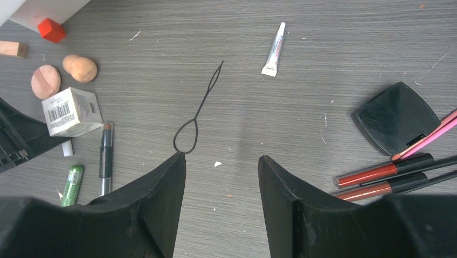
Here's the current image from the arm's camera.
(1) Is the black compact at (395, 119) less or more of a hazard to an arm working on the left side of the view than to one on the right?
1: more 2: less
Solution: 2
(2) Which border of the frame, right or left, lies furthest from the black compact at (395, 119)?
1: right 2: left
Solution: 2
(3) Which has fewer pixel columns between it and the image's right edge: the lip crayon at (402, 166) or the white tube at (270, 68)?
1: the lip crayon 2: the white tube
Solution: 1
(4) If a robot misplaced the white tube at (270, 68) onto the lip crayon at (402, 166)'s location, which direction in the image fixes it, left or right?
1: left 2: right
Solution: 1
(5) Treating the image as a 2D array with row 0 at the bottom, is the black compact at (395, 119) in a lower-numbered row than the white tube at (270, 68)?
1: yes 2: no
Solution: 1
